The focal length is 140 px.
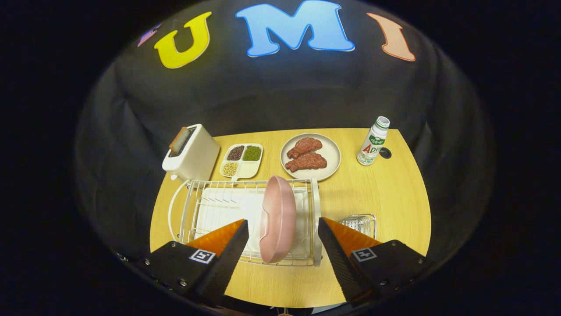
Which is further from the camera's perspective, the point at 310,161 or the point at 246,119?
the point at 246,119

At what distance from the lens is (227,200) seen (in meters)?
0.42

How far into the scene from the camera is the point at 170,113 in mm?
505

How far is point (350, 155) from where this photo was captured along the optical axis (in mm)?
480

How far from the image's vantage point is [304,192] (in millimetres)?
403

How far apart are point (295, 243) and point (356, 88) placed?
605mm

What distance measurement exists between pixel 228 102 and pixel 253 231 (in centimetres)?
54.6

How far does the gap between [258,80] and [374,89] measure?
1.420 ft

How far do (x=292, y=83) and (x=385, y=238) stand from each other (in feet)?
2.09

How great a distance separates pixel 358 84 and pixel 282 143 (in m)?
0.41

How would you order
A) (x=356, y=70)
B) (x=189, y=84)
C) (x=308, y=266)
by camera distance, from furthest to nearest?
(x=189, y=84) → (x=356, y=70) → (x=308, y=266)

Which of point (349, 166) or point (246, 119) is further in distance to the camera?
point (246, 119)

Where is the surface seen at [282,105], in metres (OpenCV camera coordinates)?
(-0.008, -0.263, 0.519)

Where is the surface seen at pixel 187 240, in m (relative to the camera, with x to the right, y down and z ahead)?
(-0.319, 0.289, 0.321)

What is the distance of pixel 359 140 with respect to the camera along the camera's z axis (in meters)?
0.52

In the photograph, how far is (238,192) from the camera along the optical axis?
433mm

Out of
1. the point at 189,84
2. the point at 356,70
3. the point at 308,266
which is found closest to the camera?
the point at 308,266

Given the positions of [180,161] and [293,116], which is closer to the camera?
[180,161]

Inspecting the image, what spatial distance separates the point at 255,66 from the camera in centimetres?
37.4

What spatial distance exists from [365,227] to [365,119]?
0.49 metres

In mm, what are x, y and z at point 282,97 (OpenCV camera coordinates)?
(-10, -287, 487)

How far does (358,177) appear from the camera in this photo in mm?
419

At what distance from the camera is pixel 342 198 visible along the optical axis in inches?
15.08
